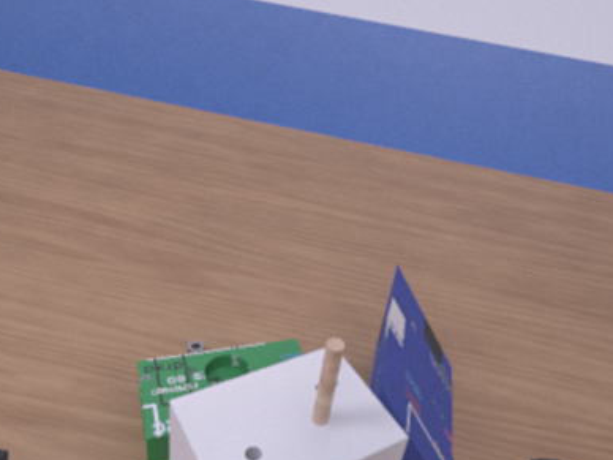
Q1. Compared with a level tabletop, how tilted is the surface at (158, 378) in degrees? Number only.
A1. 0

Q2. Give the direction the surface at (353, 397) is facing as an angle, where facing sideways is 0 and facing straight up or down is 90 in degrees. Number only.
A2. 90

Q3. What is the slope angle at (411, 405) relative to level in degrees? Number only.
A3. 54

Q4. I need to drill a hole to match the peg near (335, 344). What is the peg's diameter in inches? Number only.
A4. 0.3

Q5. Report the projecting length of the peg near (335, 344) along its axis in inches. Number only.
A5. 1.8

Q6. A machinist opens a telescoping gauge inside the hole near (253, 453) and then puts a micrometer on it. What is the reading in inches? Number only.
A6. 0.3

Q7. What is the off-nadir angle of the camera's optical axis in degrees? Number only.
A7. 57

